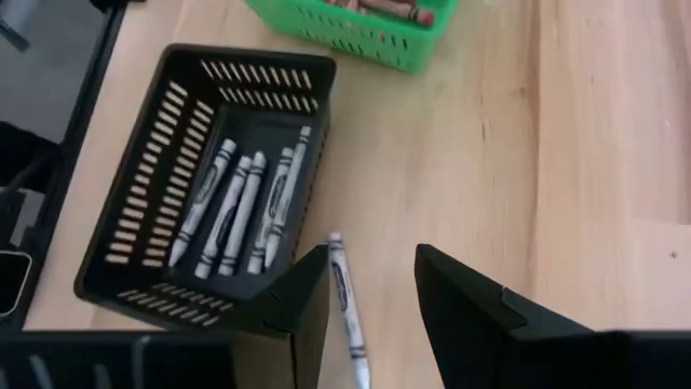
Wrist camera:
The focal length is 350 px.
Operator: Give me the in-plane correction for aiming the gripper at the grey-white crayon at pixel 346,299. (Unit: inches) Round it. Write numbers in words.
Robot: zero inches left / three inches down
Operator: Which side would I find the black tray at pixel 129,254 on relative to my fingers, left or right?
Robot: left
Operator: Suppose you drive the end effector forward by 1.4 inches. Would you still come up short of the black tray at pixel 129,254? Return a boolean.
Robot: true
